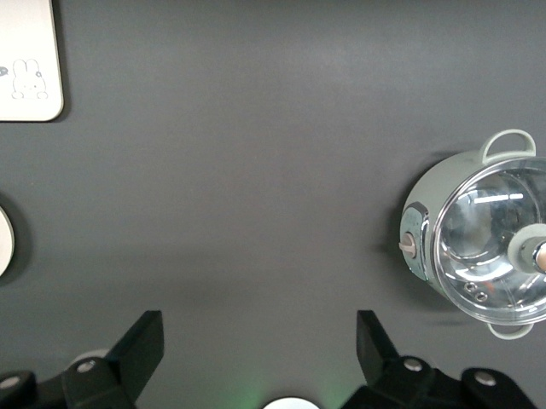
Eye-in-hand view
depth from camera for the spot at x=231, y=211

58.0 cm

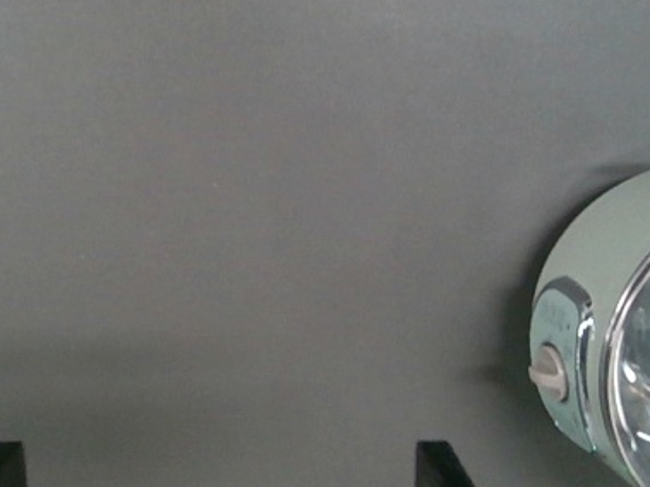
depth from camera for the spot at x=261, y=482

57.2 cm

